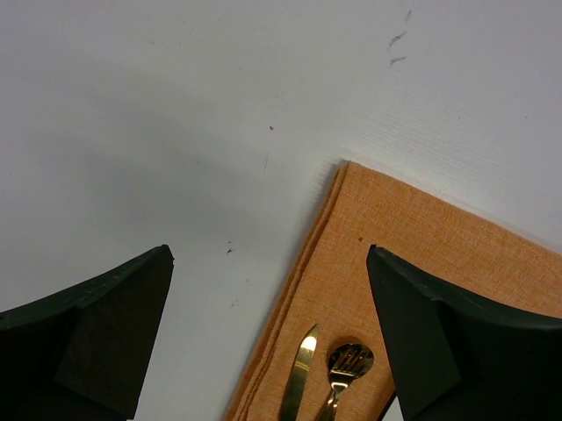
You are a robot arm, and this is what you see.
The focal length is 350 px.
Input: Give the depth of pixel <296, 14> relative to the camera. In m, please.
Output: 0.284 m
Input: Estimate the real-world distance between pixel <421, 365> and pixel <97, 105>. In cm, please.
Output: 30.9 cm
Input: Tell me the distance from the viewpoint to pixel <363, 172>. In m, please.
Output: 0.280 m
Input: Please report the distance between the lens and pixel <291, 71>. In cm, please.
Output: 29.0 cm
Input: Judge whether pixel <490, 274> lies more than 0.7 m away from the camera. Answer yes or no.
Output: no
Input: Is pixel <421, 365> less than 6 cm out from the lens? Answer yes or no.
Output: no
